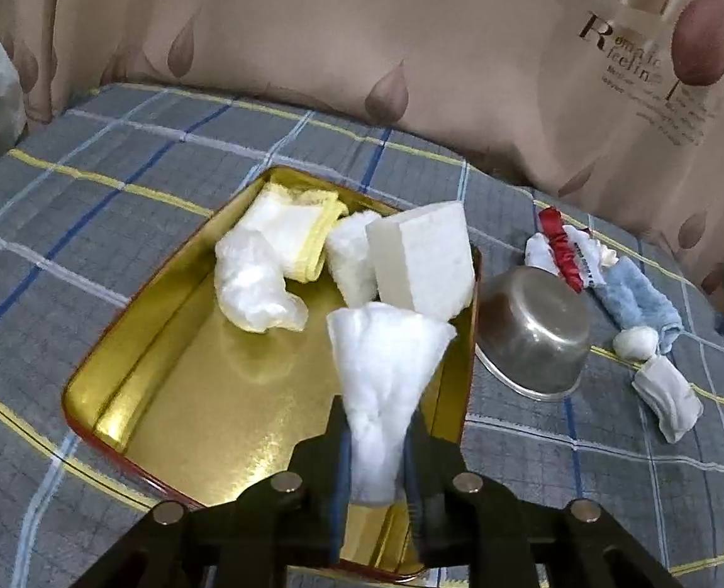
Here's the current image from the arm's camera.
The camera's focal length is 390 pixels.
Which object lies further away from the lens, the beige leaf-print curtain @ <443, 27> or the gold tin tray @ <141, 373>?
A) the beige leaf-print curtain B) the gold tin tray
A
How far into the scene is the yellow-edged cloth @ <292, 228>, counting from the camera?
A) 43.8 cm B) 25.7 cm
B
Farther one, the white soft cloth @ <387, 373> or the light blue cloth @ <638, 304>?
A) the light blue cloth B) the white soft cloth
A
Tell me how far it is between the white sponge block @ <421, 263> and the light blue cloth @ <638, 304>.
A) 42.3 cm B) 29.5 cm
B
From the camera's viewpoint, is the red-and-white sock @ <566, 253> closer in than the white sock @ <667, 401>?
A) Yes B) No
B
